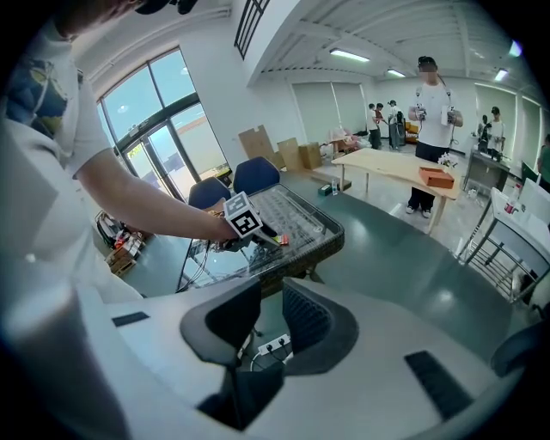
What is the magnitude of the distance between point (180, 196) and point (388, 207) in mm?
4719

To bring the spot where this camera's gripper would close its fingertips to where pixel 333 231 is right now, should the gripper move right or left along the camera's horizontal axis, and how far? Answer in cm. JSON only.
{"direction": "right", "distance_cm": 19.9}

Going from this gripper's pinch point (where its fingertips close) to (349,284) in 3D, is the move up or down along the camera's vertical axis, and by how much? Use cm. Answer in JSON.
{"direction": "down", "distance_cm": 42.5}

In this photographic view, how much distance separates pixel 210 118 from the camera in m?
2.535

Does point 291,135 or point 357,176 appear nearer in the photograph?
point 357,176

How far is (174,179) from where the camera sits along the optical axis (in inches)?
118.66

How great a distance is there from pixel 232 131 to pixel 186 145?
4.314 feet

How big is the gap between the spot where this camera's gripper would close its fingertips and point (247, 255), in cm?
36.3

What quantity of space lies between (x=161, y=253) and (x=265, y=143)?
344.6cm

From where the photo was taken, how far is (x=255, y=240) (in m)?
0.354

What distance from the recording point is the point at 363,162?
4.190 feet

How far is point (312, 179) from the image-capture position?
8.487ft

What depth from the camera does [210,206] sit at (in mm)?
1193

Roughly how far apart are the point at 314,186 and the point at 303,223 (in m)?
1.926

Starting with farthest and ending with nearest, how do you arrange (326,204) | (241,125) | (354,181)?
(241,125) → (354,181) → (326,204)

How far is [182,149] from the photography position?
2.779 metres

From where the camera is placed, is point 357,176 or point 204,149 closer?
point 357,176

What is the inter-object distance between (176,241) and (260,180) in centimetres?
236.1

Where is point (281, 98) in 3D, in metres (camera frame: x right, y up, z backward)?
(0.186, 3.247, -2.780)

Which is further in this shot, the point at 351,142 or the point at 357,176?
the point at 351,142

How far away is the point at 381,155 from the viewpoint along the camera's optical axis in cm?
129.7

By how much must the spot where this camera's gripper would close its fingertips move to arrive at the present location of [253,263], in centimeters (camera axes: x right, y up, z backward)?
(-6.1, -9.6, -30.4)

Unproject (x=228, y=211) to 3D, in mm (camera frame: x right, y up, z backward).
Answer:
(-109, 15, -294)

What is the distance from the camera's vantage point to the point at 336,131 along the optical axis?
115.55 inches

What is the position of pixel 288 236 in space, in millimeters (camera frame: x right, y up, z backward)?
(49, -67, -461)

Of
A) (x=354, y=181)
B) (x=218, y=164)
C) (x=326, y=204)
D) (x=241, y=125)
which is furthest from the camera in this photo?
(x=218, y=164)

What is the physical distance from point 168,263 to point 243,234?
239.6 cm
